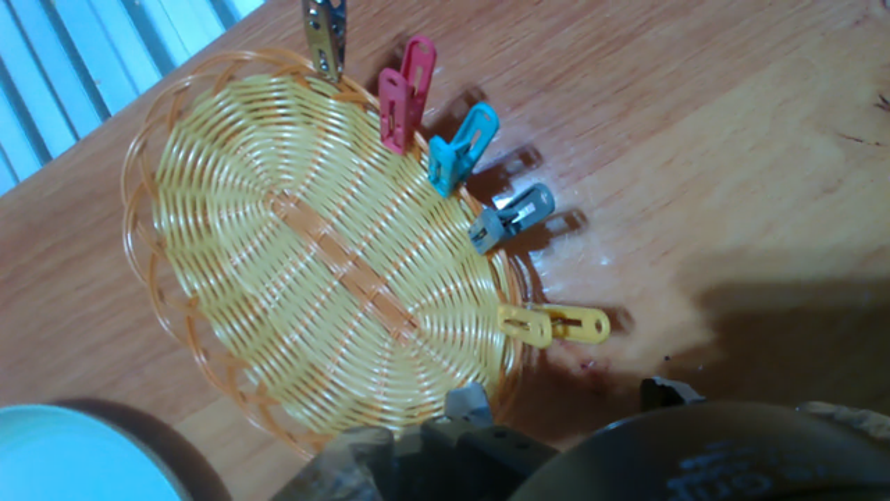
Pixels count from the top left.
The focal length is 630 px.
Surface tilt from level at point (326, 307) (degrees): 5
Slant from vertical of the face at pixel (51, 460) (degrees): 86
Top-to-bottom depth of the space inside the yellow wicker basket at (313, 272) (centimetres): 3.1
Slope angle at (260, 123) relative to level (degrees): 31
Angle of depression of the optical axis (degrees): 77
